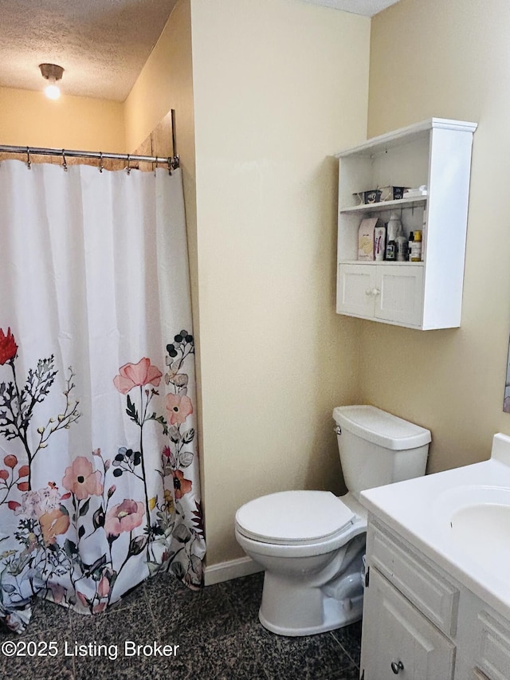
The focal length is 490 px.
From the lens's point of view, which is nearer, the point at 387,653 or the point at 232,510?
the point at 387,653

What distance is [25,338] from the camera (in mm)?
1924

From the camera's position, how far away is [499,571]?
3.67ft

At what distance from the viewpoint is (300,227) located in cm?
212

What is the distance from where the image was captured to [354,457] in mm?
2047

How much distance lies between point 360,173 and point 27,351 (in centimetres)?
155

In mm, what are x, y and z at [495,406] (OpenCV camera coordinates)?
(799, 220, 1646)

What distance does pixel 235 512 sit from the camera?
2143 mm

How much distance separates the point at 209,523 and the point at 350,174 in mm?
1613

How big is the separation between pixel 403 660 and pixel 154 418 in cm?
129

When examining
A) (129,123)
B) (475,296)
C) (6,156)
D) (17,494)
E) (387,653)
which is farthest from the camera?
(129,123)

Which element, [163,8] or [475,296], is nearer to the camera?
[475,296]

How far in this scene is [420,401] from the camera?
197 centimetres

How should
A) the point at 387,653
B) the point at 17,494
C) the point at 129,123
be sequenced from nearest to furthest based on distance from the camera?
1. the point at 387,653
2. the point at 17,494
3. the point at 129,123

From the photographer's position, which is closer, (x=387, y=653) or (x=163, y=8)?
(x=387, y=653)

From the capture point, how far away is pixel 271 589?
1895 millimetres

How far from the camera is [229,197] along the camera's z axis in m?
1.98

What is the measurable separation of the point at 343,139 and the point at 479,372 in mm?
1147

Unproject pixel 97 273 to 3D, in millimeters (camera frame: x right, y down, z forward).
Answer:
(-629, -264, 1978)

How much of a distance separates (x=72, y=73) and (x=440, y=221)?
2264mm

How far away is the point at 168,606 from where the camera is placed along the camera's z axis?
80.8 inches

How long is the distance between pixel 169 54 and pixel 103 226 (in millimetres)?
840

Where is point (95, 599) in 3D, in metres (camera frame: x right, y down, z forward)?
(-0.66, 1.07, 2.04)
